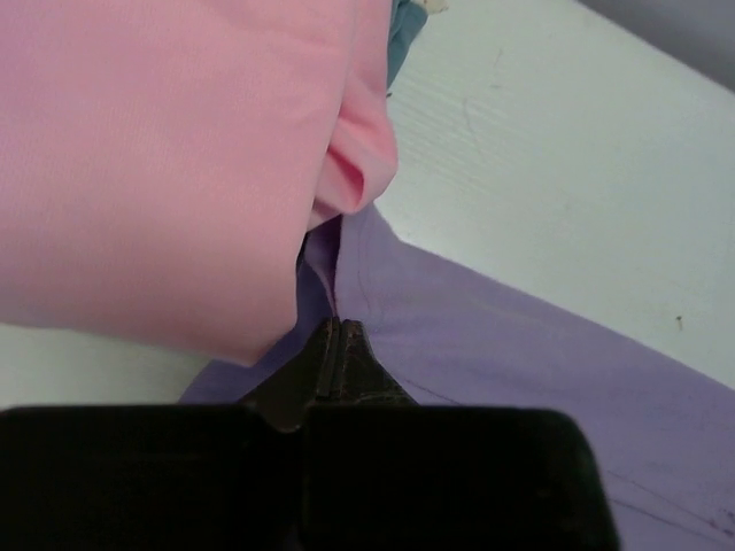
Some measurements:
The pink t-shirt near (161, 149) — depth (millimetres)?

123 mm

